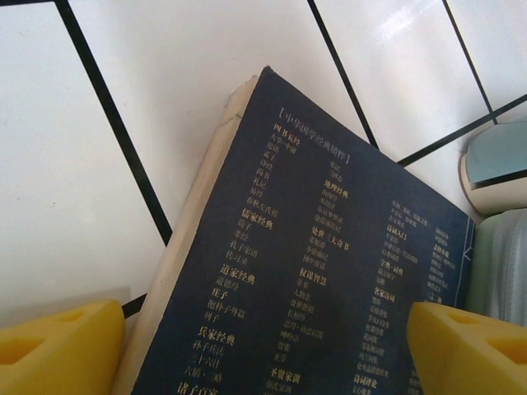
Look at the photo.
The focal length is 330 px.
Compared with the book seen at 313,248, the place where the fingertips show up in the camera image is lower.
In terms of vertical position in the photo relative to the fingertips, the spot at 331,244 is further up.
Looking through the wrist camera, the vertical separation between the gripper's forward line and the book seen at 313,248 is 0.4 in up.
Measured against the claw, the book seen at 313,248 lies right.
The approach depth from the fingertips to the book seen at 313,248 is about 0.8 in.
